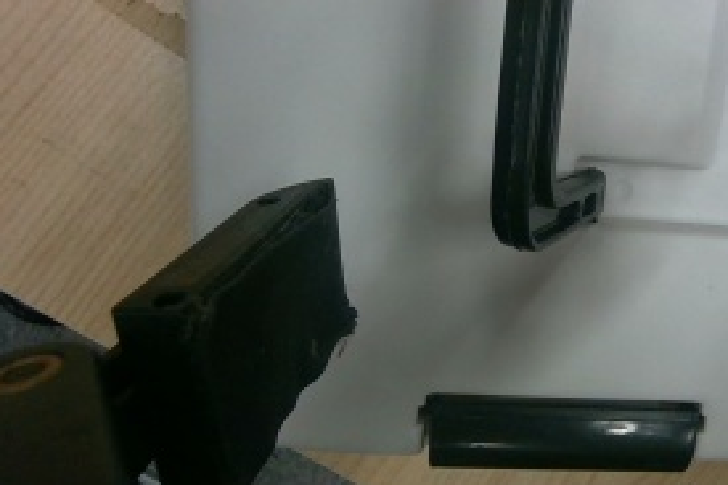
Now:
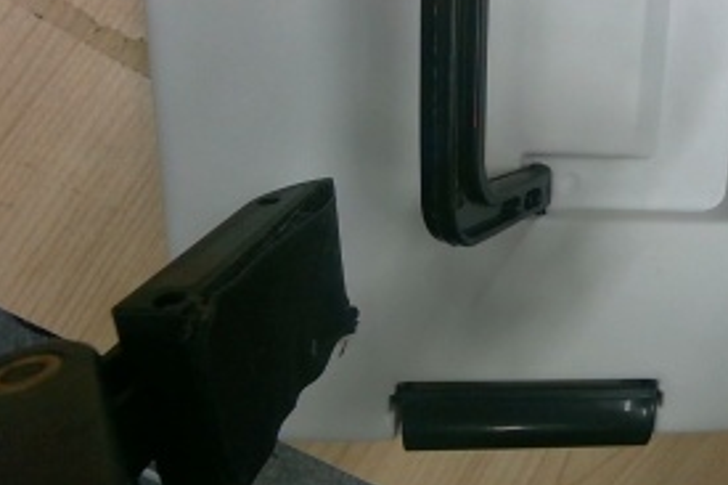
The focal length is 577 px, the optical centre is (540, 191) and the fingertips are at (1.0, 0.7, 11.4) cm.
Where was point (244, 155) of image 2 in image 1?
[281, 143]
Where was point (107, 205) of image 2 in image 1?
[126, 188]
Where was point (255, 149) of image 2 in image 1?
[292, 139]
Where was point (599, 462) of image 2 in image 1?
out of view
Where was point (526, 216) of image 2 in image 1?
[581, 224]
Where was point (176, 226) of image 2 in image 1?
[197, 215]
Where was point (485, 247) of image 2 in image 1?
[544, 254]
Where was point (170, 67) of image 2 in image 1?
[207, 48]
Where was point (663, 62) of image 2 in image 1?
out of view
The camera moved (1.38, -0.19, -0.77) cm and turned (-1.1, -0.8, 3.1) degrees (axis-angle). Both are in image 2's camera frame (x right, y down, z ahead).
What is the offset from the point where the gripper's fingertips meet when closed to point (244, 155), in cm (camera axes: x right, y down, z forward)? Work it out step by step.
Same point in image 1: (281, 143)
Lens distortion: small
Corrected for the turn = (281, 143) rotated by (1.1, 0.8, -3.1) degrees = (288, 146)
Parallax in x = 288 - 244 = 44 px
Pixels from centre = 288 - 540 = -252 px
Depth = (focal length * move right - pixels from centre * move ahead) / parallax = (577 * 1.38 - (-252) * (-0.77)) / 44 = (796.26 - 194.04) / 44 = 602.22 / 44 = 13.7 cm
Right of the camera = (x - centre x) * depth / focal length = (244 - 540) * 13.7 / 577 = -7.0 cm
Down from the camera = (y - centre y) * depth / focal length = (155 - 191) * 13.7 / 577 = -0.9 cm
Offset = (right, down, depth) - fingertips = (-7.0, -0.9, 13.7) - (1.0, 0.7, 11.4) = (-8.0, -1.6, 2.3) cm
If I closed now, would that point be between the fingertips? no
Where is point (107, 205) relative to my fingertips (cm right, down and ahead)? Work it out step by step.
Same point in image 1: (126, 188)
Lens distortion: small
Corrected for the turn = (126, 188) rotated by (1.1, 0.8, -3.1) degrees = (138, 199)
Parallax in x = 138 - 107 = 31 px
Pixels from centre = 138 - 540 = -402 px
Depth = (focal length * move right - pixels from centre * move ahead) / parallax = (577 * 1.38 - (-402) * (-0.77)) / 31 = (796.26 - 309.54) / 31 = 486.72 / 31 = 15.7 cm
Right of the camera = (x - centre x) * depth / focal length = (107 - 540) * 15.7 / 577 = -11.8 cm
Down from the camera = (y - centre y) * depth / focal length = (205 - 191) * 15.7 / 577 = 0.4 cm
Offset = (right, down, depth) - fingertips = (-11.8, 0.4, 15.7) - (1.0, 0.7, 11.4) = (-12.8, -0.3, 4.3) cm
If I closed now, would that point be between the fingertips? no
